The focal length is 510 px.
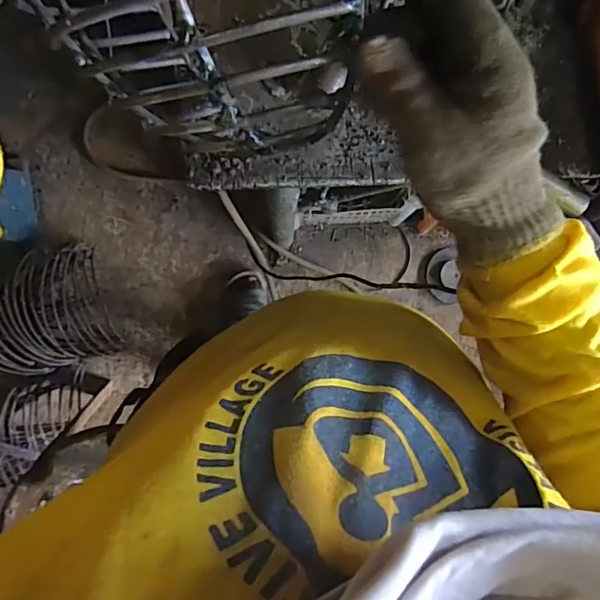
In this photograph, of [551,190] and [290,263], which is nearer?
[551,190]

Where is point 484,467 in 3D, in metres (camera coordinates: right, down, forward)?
(0.096, 0.085, 0.249)

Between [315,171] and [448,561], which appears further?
[315,171]

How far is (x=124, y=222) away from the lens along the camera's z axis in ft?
4.270

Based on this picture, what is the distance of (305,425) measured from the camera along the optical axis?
225 millimetres

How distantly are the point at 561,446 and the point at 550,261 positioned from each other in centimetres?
11.2

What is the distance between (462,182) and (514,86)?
0.050m

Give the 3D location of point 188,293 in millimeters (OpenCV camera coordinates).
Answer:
(-256, -19, 1300)

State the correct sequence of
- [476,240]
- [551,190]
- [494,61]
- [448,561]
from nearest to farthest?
1. [448,561]
2. [494,61]
3. [476,240]
4. [551,190]

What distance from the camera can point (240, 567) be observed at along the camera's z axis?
16.8cm

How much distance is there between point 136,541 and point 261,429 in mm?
67

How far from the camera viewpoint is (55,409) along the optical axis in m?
1.224

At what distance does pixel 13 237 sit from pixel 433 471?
1.192 meters

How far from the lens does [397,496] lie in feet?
0.720

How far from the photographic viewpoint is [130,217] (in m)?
1.302

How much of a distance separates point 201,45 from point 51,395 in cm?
115.5

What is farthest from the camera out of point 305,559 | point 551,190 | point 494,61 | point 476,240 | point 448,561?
point 551,190

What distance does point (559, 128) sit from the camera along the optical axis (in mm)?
407

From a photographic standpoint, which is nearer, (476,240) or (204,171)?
(476,240)

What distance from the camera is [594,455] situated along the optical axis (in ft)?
0.868

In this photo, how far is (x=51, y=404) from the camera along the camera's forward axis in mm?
1222

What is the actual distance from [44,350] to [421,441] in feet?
3.618

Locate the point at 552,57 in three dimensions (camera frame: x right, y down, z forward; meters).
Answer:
(0.222, -0.212, 0.408)
